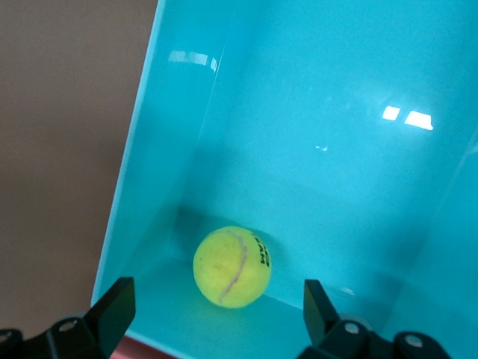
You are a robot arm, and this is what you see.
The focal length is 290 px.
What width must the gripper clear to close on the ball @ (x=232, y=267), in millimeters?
62mm.
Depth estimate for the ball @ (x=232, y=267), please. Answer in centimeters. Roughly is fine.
22cm.
